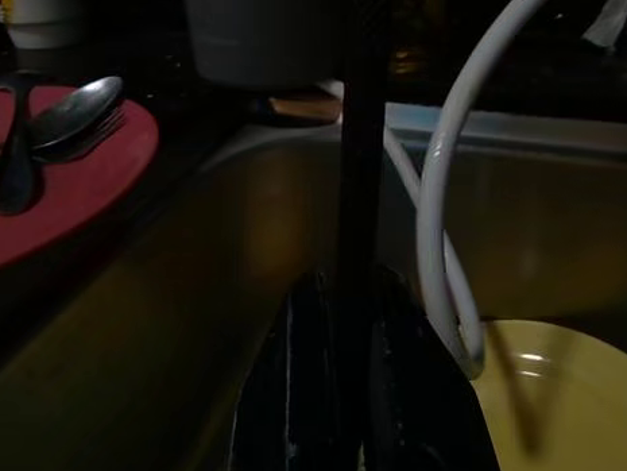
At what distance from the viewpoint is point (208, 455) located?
34.4 cm

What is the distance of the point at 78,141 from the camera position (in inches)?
10.54

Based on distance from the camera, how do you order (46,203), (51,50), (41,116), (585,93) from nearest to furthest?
(46,203), (41,116), (585,93), (51,50)

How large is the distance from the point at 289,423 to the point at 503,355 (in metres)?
0.33

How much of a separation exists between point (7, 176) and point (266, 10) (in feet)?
0.58

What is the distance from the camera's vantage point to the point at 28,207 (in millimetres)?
222

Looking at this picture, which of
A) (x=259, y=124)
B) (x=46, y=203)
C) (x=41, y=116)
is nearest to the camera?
(x=46, y=203)

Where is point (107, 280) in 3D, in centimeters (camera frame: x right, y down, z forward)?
(-9.6, 2.0, 25.2)

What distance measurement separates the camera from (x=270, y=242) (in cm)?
36.3

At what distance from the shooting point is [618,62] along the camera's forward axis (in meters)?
0.34

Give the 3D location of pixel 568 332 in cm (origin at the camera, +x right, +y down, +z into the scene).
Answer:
(16.8, 6.3, 36.5)

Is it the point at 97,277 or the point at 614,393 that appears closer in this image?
the point at 97,277

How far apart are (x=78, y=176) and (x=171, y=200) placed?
0.201 ft

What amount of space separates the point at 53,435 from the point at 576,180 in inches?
12.09

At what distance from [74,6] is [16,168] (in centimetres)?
27.0

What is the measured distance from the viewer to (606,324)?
1.214 ft

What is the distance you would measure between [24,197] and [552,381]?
32.1 cm

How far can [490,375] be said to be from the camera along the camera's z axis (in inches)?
14.46

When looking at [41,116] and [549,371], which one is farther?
[549,371]

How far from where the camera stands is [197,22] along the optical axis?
1.136ft

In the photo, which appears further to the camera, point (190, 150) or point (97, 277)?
point (190, 150)

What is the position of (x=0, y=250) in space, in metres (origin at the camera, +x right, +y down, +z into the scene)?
(-0.116, 0.005, 0.197)

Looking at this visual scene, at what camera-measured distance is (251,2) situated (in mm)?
320
